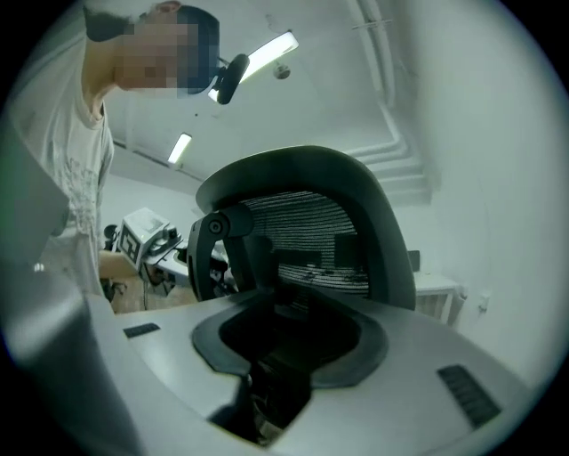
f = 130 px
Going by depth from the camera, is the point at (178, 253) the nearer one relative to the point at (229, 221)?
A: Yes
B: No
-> B
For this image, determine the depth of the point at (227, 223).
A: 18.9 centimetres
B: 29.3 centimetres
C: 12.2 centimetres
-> C
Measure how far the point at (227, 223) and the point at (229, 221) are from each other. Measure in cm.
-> 0.3 centimetres
